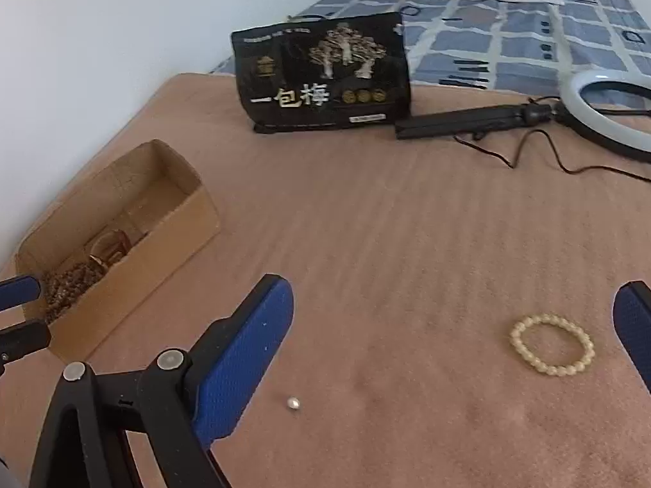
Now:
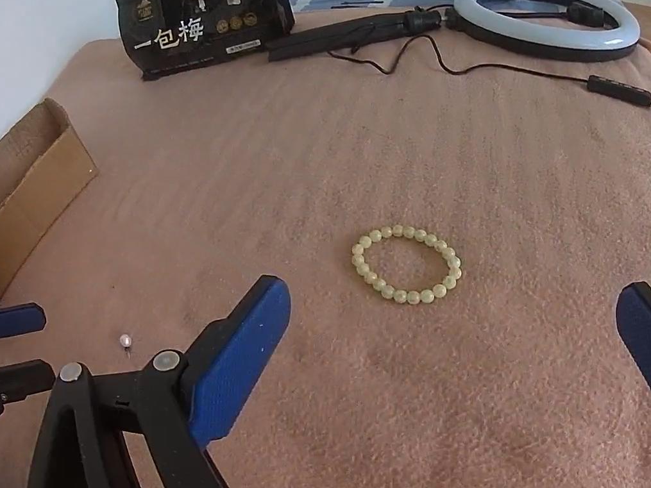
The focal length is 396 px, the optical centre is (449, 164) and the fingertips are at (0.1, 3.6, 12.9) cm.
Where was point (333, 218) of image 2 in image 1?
[490, 305]
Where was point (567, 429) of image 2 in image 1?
out of view
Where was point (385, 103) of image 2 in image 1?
[516, 198]
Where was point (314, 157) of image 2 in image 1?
[463, 246]
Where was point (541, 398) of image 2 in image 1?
[645, 441]
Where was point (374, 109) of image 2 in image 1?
[507, 204]
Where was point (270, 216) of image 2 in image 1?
[433, 300]
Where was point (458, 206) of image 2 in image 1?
[587, 299]
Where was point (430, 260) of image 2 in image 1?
[570, 342]
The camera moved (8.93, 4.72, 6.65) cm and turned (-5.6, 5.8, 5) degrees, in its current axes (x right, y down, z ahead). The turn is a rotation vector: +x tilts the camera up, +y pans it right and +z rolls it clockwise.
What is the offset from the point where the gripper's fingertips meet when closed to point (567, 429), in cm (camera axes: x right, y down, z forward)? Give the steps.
Match in image 1: out of view, so can't triangulate
Depth: about 16.3 cm
Right of the camera: about 6.0 cm
Down from the camera: about 13.6 cm
Offset = (right, down, depth) - fingertips = (6.0, 13.6, 16.3) - (0.1, 3.6, 12.9) = (5.9, 10.0, 3.4) cm
Would the fingertips close on that exact spot? no
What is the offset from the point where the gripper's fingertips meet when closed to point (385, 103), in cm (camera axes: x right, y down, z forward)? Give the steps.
Match in image 1: (516, 198)
Lens distortion: small
Without the rotation = (516, 198) rotated by (5.6, -5.8, -5) degrees = (476, 155)
Shift in x = 476 - 385 = 91 px
Pixels from centre = 476 - 449 = 27 px
Depth = (focal length * move right - pixels from centre * move ahead) / shift = (396 * 8.93 - 27 * 6.65) / 91 = (3536.28 - 179.55) / 91 = 3356.73 / 91 = 36.9 cm
Right of the camera = (x - centre x) * depth / focal length = (385 - 449) * 36.9 / 396 = -6.0 cm
Down from the camera = (y - centre y) * depth / focal length = (103 - 164) * 36.9 / 396 = -5.7 cm
Offset = (right, down, depth) - fingertips = (-6.0, -5.7, 36.9) - (0.1, 3.6, 12.9) = (-6.1, -9.3, 24.0) cm
Would the fingertips close on that exact spot? no
